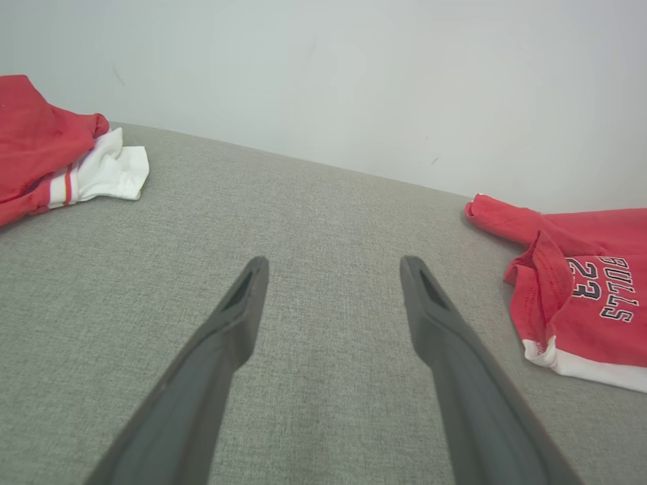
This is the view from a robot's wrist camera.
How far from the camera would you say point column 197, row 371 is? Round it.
about 7 centimeters
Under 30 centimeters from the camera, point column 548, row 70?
no
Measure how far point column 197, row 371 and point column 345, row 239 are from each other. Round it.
about 23 centimeters
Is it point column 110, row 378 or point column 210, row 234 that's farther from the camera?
point column 210, row 234
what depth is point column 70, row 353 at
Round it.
about 17 centimeters
